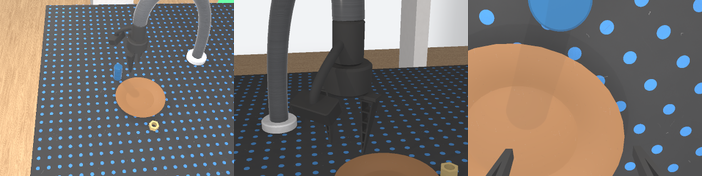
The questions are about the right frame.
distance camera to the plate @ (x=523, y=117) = 0.224 metres
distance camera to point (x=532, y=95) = 0.215 metres
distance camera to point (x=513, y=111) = 0.220 metres
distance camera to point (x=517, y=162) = 0.246 metres
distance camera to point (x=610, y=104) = 0.212 metres
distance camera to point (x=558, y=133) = 0.236 metres
